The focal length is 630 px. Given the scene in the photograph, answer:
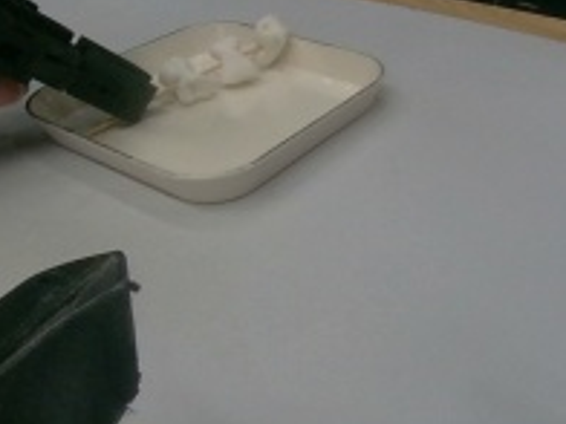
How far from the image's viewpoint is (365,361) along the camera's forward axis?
206 mm

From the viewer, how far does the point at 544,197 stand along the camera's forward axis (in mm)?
268

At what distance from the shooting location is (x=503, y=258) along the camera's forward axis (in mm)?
239

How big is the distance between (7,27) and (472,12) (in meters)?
0.365

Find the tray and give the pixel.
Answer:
(333, 93)

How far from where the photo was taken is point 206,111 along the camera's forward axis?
1.178 feet

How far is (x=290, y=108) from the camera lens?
0.353 metres

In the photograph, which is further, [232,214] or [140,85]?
[140,85]

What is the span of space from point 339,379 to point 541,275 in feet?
0.296

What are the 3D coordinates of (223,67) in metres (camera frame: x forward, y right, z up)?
(0.390, -0.034, 0.086)

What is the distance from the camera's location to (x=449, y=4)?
532mm

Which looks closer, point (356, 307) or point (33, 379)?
point (33, 379)

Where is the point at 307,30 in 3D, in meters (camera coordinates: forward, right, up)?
(0.451, 0.019, 0.128)

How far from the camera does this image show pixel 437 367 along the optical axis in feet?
0.656

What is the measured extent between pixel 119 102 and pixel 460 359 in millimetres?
223

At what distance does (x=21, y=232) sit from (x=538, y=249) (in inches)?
8.58

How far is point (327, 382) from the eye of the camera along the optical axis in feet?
0.661

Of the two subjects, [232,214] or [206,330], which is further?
[232,214]
